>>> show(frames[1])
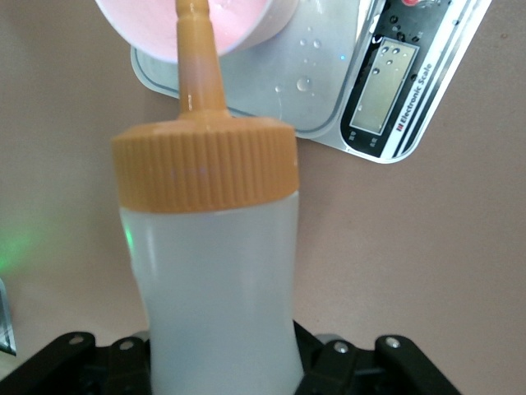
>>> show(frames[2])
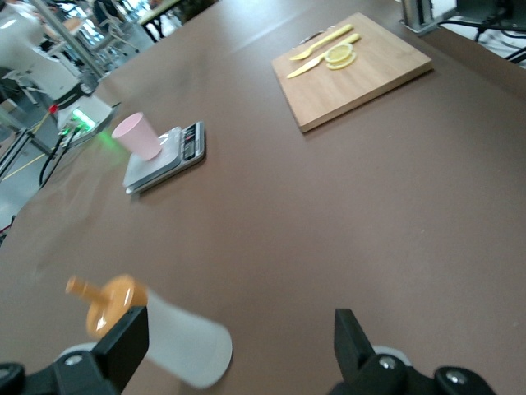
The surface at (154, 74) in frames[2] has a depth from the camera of 129.7 centimetres.
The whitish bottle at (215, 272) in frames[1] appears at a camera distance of 7.2 centimetres.
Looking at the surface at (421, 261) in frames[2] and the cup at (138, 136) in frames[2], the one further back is the cup at (138, 136) in frames[2].
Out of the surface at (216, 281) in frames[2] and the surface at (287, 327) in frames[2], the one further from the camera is the surface at (216, 281) in frames[2].
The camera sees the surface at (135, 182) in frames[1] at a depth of 7.0 centimetres.
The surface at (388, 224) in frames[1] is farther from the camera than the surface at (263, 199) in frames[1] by 18.0 centimetres.
